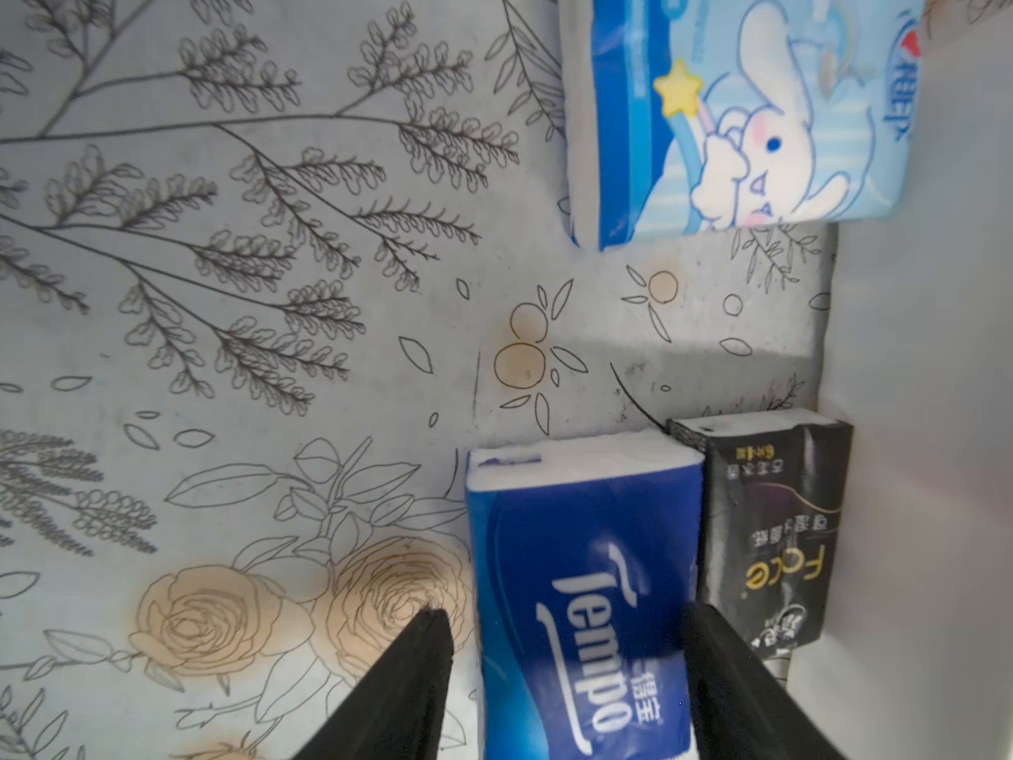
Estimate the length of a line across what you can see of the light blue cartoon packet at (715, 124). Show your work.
Real span ~ 7.1 cm
Opposite edges: (568, 124), (912, 124)
Span in the image = 912 - 568 = 344 px
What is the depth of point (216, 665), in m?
0.10
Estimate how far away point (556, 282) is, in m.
0.10
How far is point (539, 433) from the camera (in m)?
0.11
